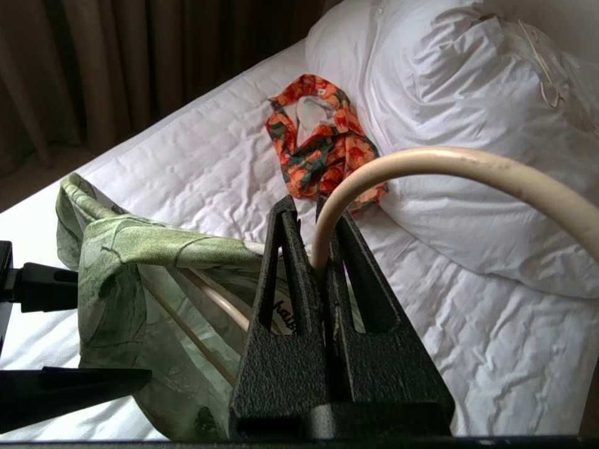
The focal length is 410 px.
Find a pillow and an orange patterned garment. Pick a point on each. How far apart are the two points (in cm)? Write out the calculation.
Pillow: pixel (477, 125), depth ≈ 84.9 cm
Orange patterned garment: pixel (324, 143), depth ≈ 96.6 cm
Gap in the image plane ≈ 31.2 cm
Depth gap = 96.6 − 84.9 = 11.7 cm
Total distance = √(gap in the image plane² + depth gap²) = √(31.2² + 11.7²) = 33.3 cm
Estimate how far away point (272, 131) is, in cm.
108.2
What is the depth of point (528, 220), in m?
0.857
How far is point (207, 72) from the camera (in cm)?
193.8
